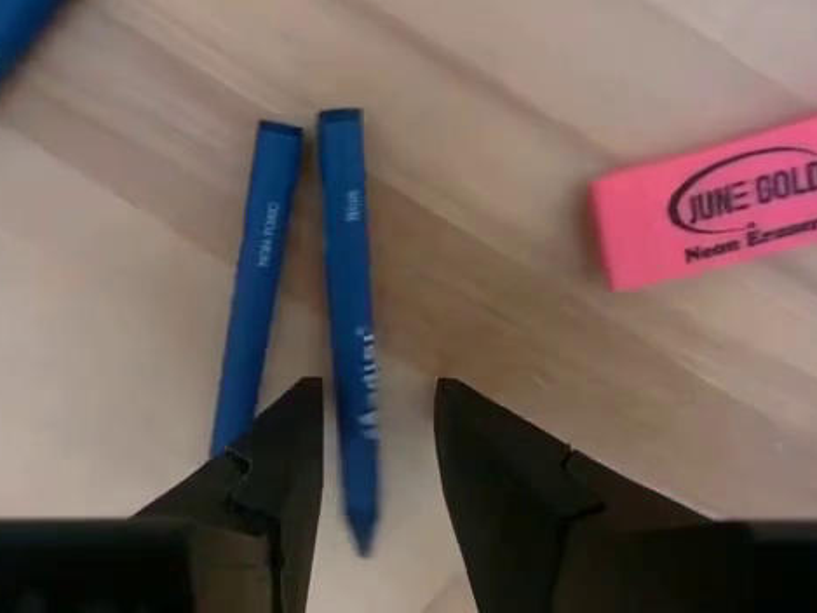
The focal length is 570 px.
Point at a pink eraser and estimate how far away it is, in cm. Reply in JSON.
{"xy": [709, 209], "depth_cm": 9.3}
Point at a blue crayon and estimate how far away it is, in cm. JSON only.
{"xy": [276, 166], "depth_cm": 9.6}
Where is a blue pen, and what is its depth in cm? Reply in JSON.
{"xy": [9, 23], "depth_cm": 9.6}
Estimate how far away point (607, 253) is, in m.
0.097
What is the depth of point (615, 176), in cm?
9.3
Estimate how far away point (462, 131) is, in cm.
9.7
